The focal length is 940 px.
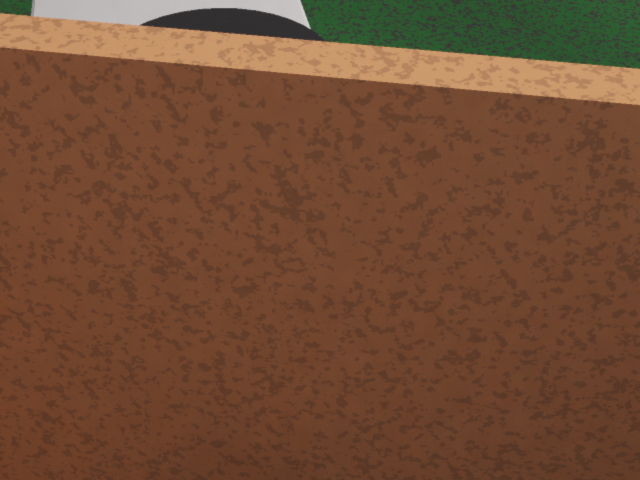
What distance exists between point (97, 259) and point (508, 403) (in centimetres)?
8.6

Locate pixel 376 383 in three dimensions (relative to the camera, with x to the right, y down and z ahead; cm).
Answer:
(1.1, 2.9, 19.1)

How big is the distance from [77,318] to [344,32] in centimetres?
230.7

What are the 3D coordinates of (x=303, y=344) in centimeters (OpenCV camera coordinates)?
(-0.3, 2.1, 18.7)

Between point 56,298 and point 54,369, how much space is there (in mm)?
22

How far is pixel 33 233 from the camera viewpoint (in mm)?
177

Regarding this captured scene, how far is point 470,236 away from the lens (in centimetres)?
16.3

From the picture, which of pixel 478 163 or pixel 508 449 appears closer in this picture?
pixel 478 163

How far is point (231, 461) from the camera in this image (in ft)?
0.708

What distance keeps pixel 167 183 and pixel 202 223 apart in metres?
0.010

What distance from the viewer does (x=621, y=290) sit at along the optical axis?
166 mm

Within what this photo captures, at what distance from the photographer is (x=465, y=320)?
17.6cm

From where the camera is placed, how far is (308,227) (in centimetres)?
16.7

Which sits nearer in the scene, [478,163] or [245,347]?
[478,163]

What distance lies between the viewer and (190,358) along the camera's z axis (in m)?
0.194

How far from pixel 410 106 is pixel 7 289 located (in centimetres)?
9.2

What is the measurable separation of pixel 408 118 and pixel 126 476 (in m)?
0.124

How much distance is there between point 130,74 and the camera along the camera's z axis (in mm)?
151

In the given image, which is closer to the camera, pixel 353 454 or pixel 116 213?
pixel 116 213

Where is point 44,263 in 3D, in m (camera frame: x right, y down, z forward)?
(-0.053, 0.005, 0.182)

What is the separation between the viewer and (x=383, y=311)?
17.8cm
